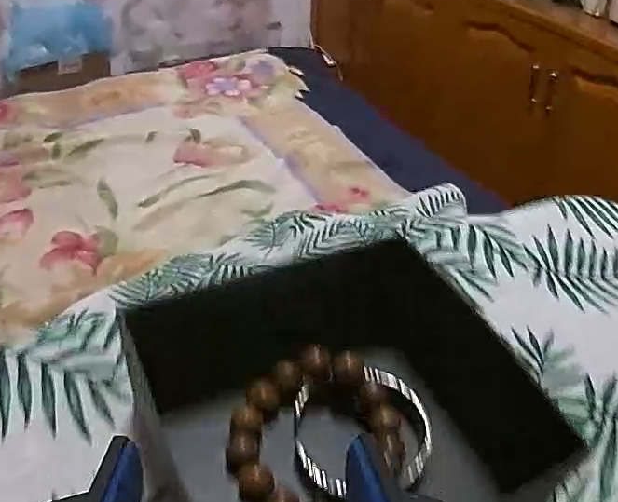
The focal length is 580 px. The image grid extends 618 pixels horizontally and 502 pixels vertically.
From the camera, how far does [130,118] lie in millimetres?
1131

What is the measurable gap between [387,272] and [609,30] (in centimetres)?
139.6

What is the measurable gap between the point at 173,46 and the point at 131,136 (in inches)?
39.95

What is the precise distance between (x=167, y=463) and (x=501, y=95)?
1.497 m

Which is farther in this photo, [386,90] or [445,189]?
[386,90]

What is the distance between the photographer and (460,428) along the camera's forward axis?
232mm

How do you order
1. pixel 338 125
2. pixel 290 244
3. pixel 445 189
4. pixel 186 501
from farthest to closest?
pixel 338 125, pixel 445 189, pixel 290 244, pixel 186 501

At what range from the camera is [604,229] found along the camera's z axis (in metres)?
0.383

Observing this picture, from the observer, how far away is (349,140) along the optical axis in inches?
43.87

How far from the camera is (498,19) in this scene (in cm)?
139.5

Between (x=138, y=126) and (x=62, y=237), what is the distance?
0.386 metres

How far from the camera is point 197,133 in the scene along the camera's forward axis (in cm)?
109.2

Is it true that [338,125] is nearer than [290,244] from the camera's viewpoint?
No

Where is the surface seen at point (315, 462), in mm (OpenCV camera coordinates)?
(4, 84, 219)

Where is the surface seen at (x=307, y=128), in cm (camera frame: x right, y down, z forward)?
(-0.1, -24.5, 113.7)

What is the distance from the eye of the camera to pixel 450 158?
173.5 centimetres

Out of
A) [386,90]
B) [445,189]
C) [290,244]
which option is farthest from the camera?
[386,90]

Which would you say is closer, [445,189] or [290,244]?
[290,244]

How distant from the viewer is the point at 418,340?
0.250 meters

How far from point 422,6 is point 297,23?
677mm

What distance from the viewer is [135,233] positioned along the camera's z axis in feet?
2.683

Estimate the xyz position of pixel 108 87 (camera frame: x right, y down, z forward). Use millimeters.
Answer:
(-455, -390, 1240)
